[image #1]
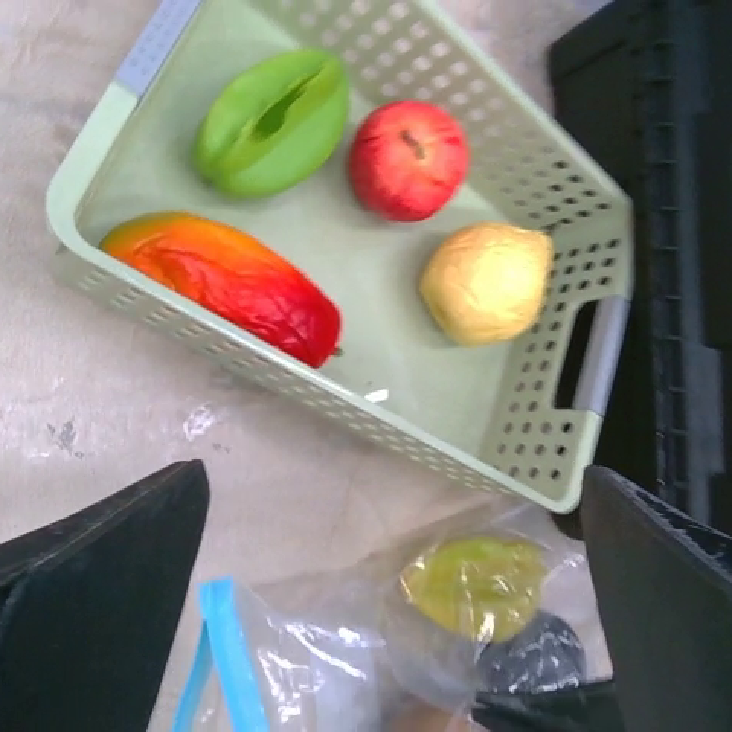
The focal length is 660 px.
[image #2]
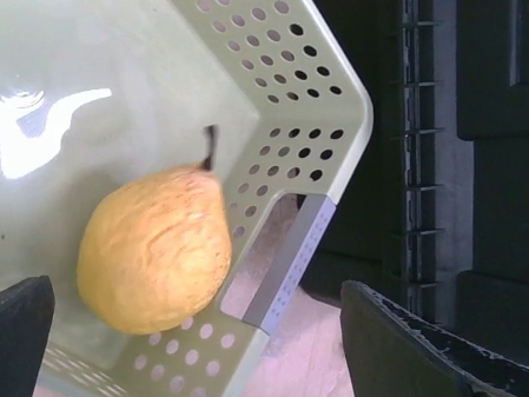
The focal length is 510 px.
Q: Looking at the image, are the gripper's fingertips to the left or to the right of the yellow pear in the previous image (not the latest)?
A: left
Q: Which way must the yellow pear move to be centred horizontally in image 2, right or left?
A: right
